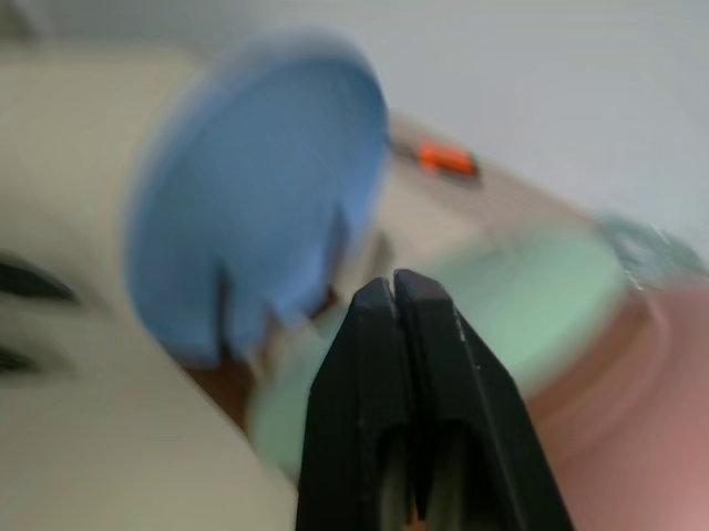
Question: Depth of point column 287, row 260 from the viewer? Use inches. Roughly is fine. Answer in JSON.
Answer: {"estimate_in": 12}

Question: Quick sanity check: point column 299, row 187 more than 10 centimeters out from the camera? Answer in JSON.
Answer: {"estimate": true}

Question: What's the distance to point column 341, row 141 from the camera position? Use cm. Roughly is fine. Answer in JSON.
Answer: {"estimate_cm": 29}

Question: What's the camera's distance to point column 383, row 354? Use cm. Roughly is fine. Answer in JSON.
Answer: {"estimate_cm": 7}

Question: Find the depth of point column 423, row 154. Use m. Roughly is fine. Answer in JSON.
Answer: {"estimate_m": 0.65}

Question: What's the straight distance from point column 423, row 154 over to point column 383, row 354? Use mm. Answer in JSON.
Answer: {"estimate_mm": 616}

